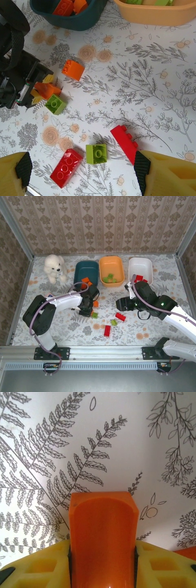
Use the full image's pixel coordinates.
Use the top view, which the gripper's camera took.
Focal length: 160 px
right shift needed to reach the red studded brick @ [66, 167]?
No

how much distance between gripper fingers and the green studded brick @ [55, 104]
25 cm

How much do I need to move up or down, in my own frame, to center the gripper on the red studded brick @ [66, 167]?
Down: 17 cm

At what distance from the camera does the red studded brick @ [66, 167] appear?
29 cm

